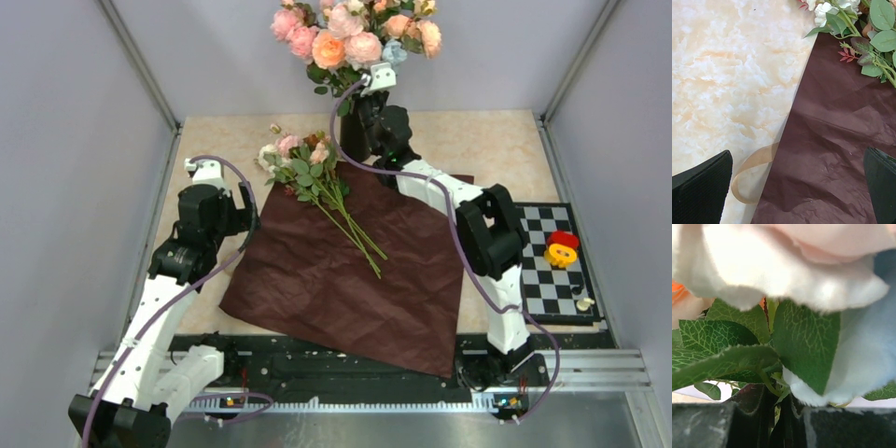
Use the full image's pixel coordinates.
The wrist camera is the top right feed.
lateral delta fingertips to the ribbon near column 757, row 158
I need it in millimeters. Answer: Approximately 66 millimeters to the left.
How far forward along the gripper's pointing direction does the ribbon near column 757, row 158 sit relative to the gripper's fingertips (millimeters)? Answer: 102 millimeters along the approach axis.
